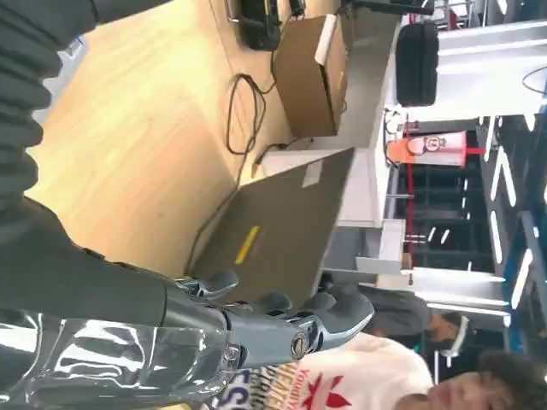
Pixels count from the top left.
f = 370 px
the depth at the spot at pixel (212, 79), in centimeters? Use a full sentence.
The z-distance from the camera to the spot at pixel (212, 79) is 63.9 centimeters.

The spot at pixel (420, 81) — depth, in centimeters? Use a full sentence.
The camera sees the spot at pixel (420, 81) at a depth of 109.7 centimeters.

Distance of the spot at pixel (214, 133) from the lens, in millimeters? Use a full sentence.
The spot at pixel (214, 133) is at a depth of 644 millimeters.

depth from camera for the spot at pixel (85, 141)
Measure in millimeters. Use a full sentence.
The camera is separated from the spot at pixel (85, 141) by 397 millimeters.

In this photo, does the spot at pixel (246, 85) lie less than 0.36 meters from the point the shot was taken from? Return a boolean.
False

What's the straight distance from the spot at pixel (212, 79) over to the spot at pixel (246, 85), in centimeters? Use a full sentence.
The distance of the spot at pixel (212, 79) from the spot at pixel (246, 85) is about 13.1 centimeters.

